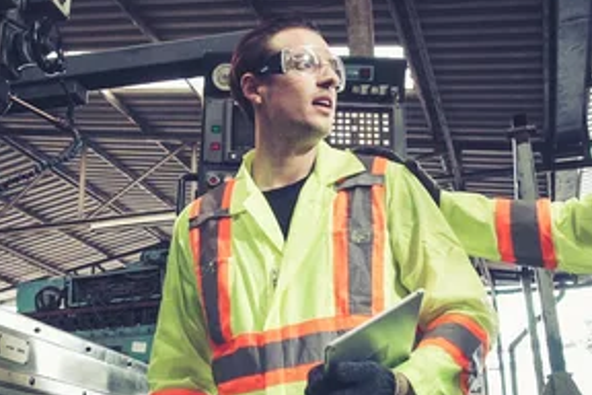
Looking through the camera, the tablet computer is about 4 ft away.
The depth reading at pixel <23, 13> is 5 ft.
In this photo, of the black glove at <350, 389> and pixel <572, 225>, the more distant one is pixel <572, 225>.
